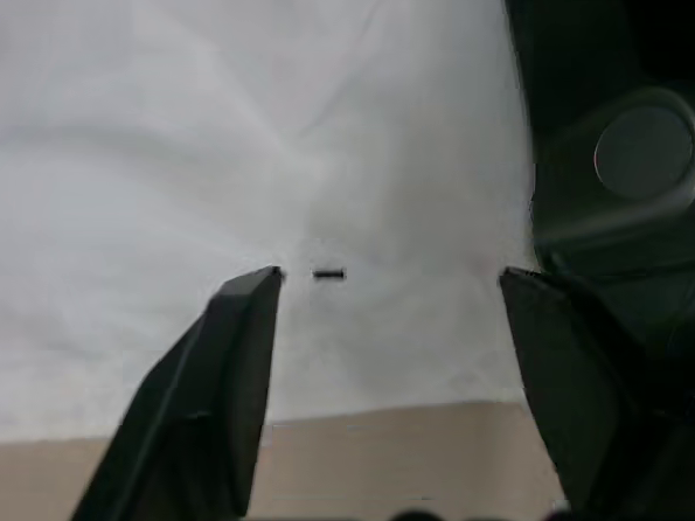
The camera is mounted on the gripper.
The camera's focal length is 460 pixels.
Camera distance of the cloth near (266, 127) (inches)? If something is missing from the image, reply "skip".

approx. 7.0 inches

Tell me which of pixel (367, 155) and pixel (556, 462) sits nearer to the lens.

pixel (556, 462)

